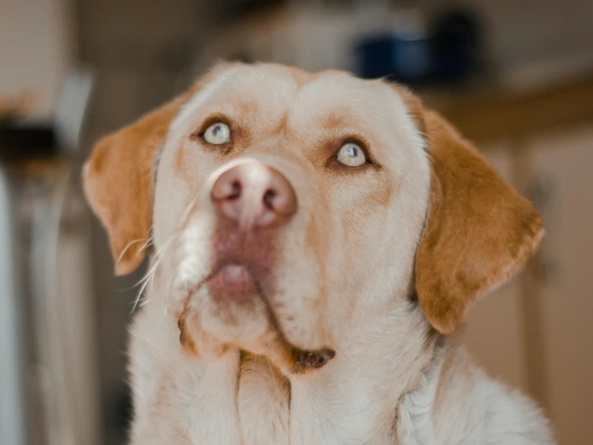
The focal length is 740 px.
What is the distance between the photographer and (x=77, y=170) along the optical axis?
2438mm

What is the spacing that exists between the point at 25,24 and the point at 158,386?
3844mm

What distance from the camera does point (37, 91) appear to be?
4.35 meters

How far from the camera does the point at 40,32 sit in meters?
4.45

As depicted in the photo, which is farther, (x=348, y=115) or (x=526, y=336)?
(x=526, y=336)

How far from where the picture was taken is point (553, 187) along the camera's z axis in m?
2.55

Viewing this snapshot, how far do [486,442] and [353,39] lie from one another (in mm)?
3254

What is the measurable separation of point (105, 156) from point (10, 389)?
1.02 metres

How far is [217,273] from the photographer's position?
35.4 inches

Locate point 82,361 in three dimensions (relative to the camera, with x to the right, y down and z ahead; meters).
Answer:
(-1.28, 0.83, 4.41)

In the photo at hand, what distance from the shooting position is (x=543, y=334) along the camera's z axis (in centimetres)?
255

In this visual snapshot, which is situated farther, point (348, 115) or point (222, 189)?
point (348, 115)

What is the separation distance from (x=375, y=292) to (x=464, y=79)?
7.60 ft

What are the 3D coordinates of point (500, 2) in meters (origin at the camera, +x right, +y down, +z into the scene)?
(1.05, -1.13, 3.82)

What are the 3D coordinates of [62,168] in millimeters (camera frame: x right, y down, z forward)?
(-714, -165, 2260)

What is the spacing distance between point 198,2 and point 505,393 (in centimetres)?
491

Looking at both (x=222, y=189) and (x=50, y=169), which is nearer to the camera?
(x=222, y=189)

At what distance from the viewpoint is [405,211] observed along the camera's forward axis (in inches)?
44.6

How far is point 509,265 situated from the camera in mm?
1068

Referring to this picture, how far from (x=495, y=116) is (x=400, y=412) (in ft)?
6.75

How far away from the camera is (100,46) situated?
5.22 meters

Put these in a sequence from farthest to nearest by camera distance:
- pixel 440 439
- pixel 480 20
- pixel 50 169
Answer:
pixel 480 20
pixel 50 169
pixel 440 439

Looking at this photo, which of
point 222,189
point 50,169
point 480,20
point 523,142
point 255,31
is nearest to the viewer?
point 222,189
